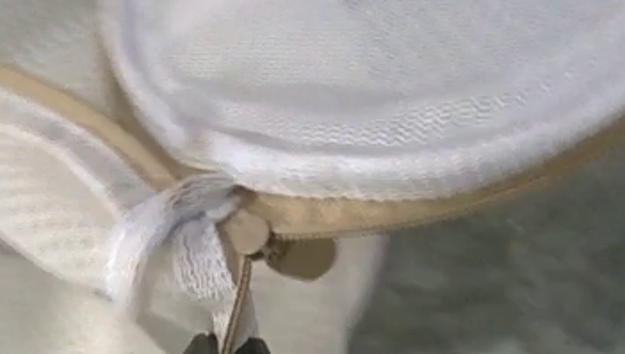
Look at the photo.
From the lens, point (203, 134) is about fifteen centimetres away.
The photo places point (127, 200) at a depth of fifteen centimetres.
The distance between the lens and point (332, 41) is sixteen centimetres.
Ranking point (590, 337) and point (161, 258) by depth, the farther comes out as point (590, 337).
The camera depth at point (535, 109) is fourteen centimetres.
Point (394, 29) is at a depth of sixteen centimetres.
